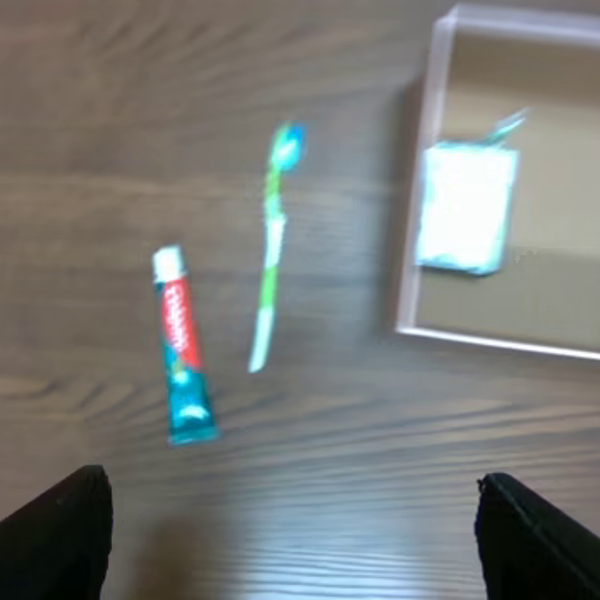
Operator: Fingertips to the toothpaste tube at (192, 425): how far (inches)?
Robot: The straight-line distance between the gripper tips and the toothpaste tube is 12.8 inches.
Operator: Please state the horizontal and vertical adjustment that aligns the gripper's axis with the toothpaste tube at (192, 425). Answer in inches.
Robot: The in-plane displacement from the gripper axis to the toothpaste tube at (192, 425) amounts to 3.2 inches left and 7.4 inches down.
